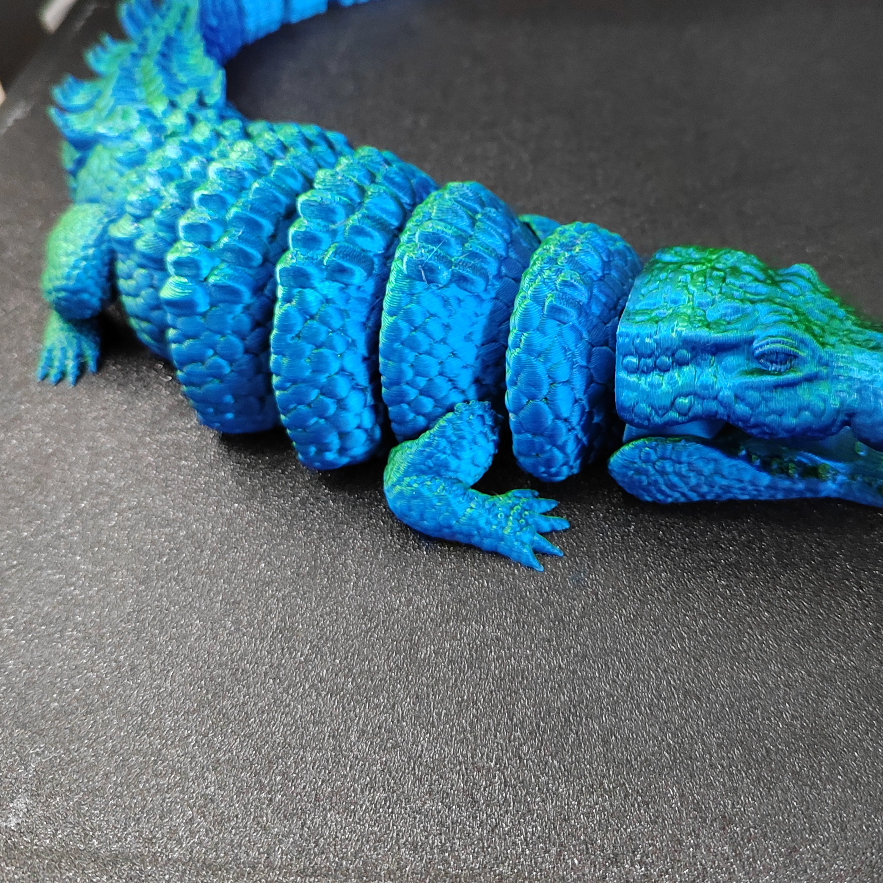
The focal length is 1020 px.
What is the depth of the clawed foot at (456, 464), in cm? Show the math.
Endpoints: (440, 418), (542, 570)
True size ≈ 2.9 cm
Size in pixels = sqrt((542 - 440)^2 + (570 - 418)^2) = 183 px
Depth = focal length * true size / size in pixels = 1020 * 2.9 / 183 = 16.2 cm
